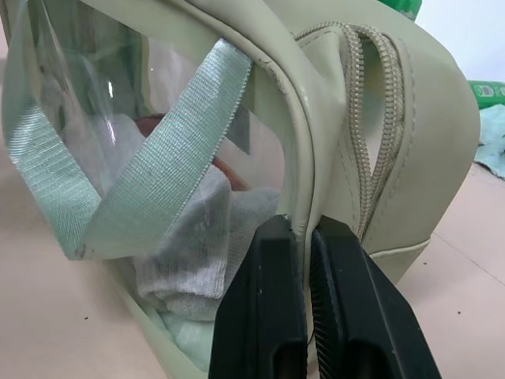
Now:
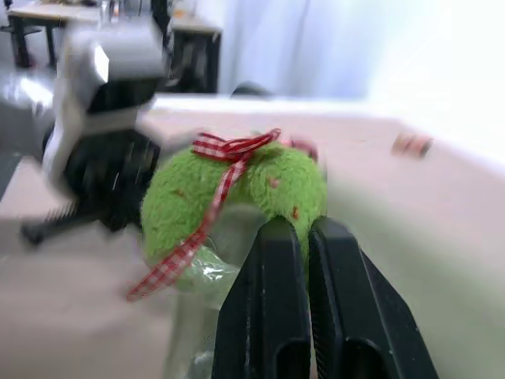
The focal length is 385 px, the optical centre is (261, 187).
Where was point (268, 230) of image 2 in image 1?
on the gripper
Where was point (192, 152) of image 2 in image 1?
moved
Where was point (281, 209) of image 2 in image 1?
moved
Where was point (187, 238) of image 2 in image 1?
moved
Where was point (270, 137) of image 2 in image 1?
moved
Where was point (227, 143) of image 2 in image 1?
moved
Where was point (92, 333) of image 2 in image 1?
out of view
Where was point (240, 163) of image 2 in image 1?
moved
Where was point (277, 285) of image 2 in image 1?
on the gripper
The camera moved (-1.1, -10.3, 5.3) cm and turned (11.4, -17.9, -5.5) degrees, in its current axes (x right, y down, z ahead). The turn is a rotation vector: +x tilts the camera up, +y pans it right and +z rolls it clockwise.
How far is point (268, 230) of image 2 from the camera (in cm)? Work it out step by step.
In image 1: it moves with the camera, so can't triangulate
Estimated depth ≈ 8.9 cm
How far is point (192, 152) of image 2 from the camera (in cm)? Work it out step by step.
In image 1: it moved, so can't triangulate
Estimated depth ≈ 11.5 cm
